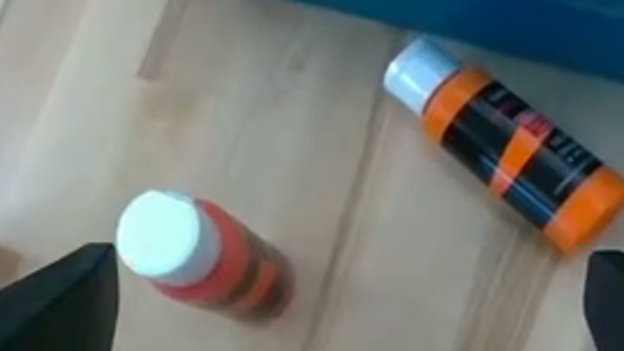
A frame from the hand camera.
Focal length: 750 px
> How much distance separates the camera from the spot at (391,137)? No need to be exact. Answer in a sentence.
Along the camera's viewing axis, the spot at (391,137) is 318 millimeters out.
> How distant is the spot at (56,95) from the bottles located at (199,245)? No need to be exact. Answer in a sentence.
A straight line from the bottles located at (199,245) to the spot at (56,95) would be 182 millimeters long.
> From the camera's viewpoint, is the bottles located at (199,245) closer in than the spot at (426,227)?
Yes.
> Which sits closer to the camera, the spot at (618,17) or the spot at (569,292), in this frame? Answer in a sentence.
Weighing the spot at (618,17) against the spot at (569,292) for camera distance, the nearer is the spot at (618,17).
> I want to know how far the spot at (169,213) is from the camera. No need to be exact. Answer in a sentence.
The spot at (169,213) lies at roughly 222 millimeters from the camera.
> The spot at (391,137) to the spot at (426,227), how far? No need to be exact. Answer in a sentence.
The spot at (391,137) and the spot at (426,227) sit about 41 millimeters from each other.
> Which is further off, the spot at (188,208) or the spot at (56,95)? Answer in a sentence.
Between the spot at (188,208) and the spot at (56,95), the one lying at greater depth is the spot at (56,95).
